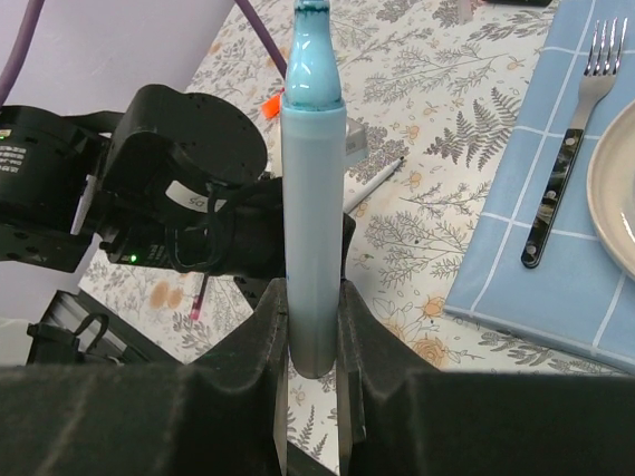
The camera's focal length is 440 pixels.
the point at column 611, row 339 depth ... 26 cm.
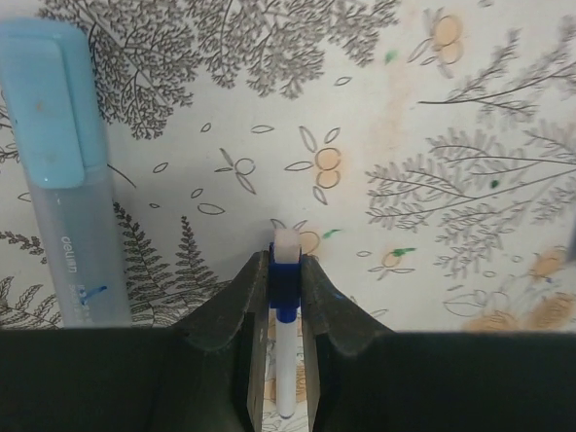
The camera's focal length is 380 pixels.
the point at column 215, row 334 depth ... 7 cm.
